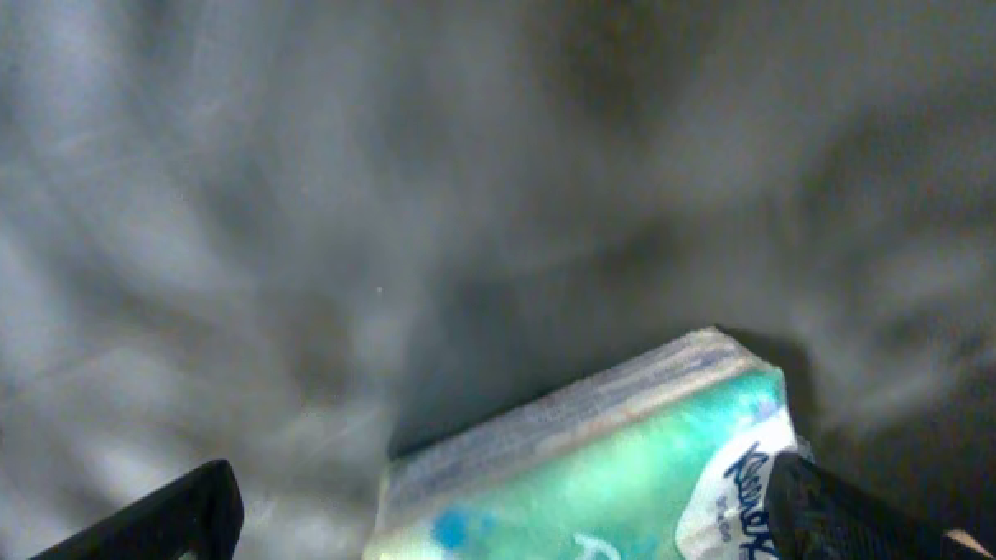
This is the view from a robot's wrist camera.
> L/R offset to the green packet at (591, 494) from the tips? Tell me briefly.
0.015 metres to the right, more or less.
